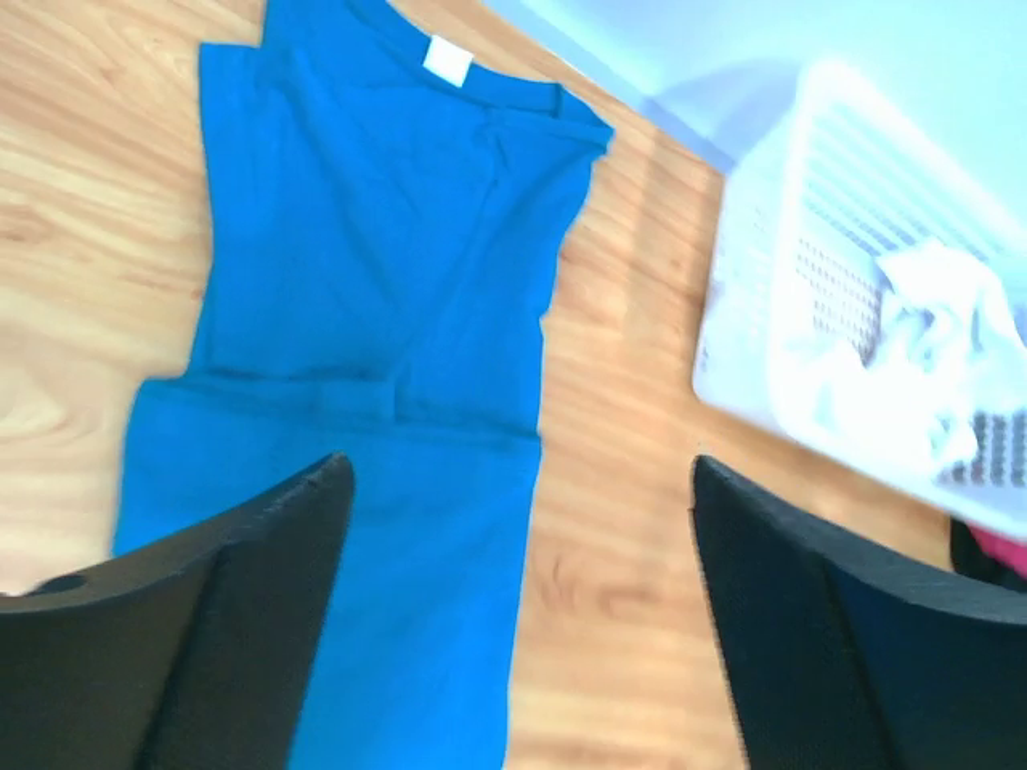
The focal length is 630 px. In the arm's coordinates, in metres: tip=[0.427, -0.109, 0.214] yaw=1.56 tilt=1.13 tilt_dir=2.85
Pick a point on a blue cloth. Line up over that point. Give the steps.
Blue cloth: at (393, 207)
Spot straight below the gripper: (330, 491)
Gap right in the image ≈ 0.023 m
Gap up in the image ≈ 0.156 m
Image right, in the arm's axes = (cos(yaw), sin(yaw)) = (cos(1.56), sin(1.56)) = (0.011, 1.000)
Image up, in the arm's axes = (-sin(yaw), cos(yaw)) = (-1.000, 0.011)
Move = gap right × image right + gap up × image up = 0.023 × (0.011, 1.000) + 0.156 × (-1.000, 0.011) = (-0.156, 0.025) m
Target = tip + move = (0.427, -0.109) + (-0.156, 0.025) = (0.271, -0.084) m
Distance to move = √((-0.156)² + 0.025²) = 0.158 m
Already lined up (within 0.02 m)? 0.158 ≥ 0.02, so no
